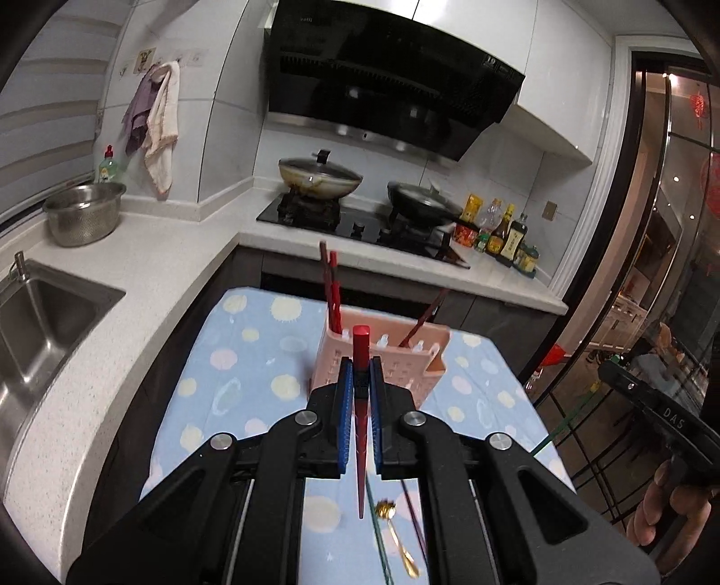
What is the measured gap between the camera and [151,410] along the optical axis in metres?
0.330

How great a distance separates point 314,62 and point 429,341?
96.7 cm

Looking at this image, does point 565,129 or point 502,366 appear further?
point 565,129

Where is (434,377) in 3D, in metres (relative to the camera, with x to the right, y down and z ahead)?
(0.106, 0.123, 0.375)

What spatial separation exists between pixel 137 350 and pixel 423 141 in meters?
1.227

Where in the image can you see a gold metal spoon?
[398, 540]

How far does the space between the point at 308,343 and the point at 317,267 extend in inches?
13.73

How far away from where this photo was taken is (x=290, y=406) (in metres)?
0.370

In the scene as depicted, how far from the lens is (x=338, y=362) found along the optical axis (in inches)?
13.29

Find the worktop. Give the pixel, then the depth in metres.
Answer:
[252, 360], 0.422 metres

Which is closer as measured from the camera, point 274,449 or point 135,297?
point 274,449

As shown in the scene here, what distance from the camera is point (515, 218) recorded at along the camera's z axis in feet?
3.923

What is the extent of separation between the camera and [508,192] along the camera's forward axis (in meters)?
1.296

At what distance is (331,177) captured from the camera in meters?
0.858

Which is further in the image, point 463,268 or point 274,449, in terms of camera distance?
point 463,268

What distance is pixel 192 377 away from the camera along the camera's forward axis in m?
0.348

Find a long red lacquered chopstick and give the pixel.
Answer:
[360,419]

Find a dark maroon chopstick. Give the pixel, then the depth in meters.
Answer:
[425,315], 0.389 meters

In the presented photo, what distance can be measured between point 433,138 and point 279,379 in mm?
1115

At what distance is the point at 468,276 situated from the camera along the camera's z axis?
0.888 meters

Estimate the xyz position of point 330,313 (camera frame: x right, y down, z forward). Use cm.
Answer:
(-3.8, 2.8, 35.4)
